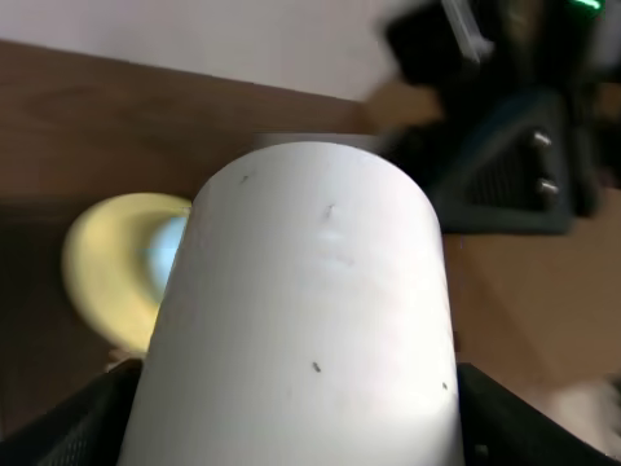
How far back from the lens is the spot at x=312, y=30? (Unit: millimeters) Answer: That's 752 millimeters.
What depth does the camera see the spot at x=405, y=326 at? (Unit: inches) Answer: The spot at x=405, y=326 sits about 3.1 inches away.
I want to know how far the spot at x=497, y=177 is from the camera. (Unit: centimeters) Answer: I'd say 17.2 centimeters.
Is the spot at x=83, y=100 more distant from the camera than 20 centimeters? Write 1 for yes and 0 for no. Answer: 1
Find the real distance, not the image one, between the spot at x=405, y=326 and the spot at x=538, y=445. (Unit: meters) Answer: They're about 0.027 meters apart.
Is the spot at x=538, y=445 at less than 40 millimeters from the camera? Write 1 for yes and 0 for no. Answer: 0
